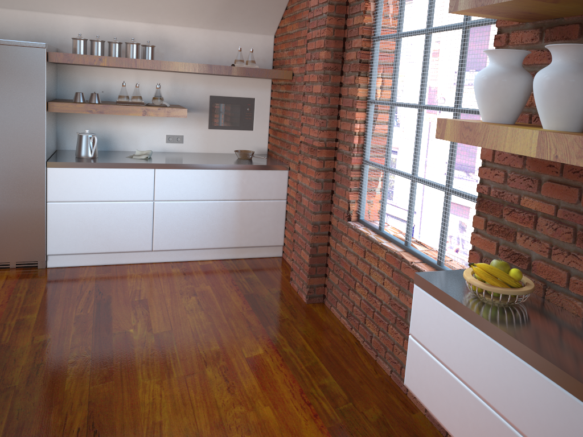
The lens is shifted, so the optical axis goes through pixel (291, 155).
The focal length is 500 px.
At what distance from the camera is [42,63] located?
12.4 ft

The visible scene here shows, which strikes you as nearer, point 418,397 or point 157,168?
point 418,397

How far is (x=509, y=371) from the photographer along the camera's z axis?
1490 mm

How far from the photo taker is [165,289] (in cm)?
375

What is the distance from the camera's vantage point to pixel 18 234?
389 centimetres

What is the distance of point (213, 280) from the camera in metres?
3.98

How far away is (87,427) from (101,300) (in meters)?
1.35

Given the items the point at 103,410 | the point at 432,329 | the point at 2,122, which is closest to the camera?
the point at 432,329

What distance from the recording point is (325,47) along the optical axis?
343 centimetres

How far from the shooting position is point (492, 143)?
5.16ft

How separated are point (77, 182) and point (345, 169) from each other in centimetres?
216

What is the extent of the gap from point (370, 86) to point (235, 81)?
206 centimetres

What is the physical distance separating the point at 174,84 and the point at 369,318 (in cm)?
290

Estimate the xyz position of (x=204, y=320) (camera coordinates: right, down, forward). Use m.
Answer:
(-0.58, 1.09, 3.31)

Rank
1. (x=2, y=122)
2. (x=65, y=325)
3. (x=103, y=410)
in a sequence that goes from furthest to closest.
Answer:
1. (x=2, y=122)
2. (x=65, y=325)
3. (x=103, y=410)

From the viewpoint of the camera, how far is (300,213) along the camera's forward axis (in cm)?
382

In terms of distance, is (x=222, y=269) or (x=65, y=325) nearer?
(x=65, y=325)

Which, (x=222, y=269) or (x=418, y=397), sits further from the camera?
(x=222, y=269)

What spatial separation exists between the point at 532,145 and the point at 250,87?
151 inches

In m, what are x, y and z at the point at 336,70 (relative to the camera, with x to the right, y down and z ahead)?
(0.31, -0.59, 3.47)

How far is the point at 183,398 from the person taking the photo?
2480mm

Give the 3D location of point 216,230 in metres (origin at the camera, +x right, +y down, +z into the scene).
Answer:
(-0.66, 0.66, 4.40)

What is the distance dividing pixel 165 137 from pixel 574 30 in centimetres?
384
